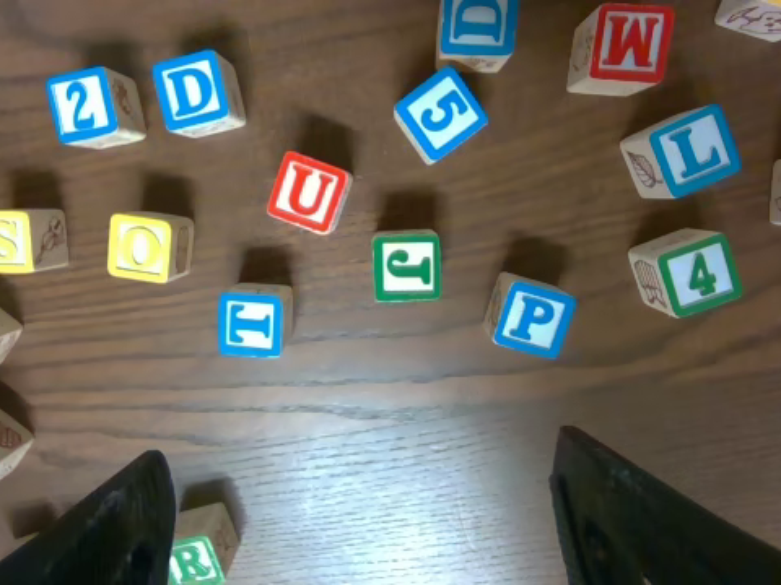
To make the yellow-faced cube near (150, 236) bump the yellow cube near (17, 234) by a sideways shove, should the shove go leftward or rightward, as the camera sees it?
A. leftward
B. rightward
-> A
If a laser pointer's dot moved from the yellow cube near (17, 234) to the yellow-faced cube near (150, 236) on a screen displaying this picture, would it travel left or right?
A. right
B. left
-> A
